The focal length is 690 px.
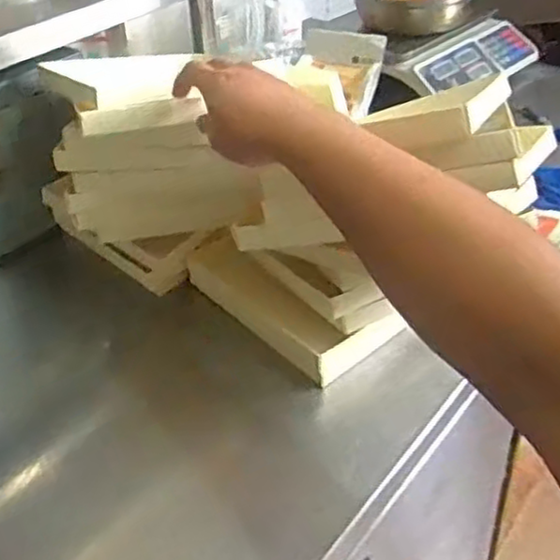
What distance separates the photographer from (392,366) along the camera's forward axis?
2.607 ft

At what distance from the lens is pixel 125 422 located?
75.1 centimetres

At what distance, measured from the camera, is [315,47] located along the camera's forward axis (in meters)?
1.144

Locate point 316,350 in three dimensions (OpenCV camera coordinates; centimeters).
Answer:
(3.2, 6.5, 73.8)

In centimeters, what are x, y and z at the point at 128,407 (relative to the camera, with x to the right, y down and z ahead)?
(-16.6, 13.2, 76.1)

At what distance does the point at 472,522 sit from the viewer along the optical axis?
123.4 centimetres

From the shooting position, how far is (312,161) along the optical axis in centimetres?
49.2

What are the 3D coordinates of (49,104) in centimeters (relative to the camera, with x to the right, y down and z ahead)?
(-29.3, -22.1, 81.7)

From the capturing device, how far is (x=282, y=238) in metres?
0.662

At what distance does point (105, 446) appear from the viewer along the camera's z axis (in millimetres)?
744

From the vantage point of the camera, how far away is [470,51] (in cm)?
126.3

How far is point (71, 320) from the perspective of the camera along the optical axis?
1.013 m
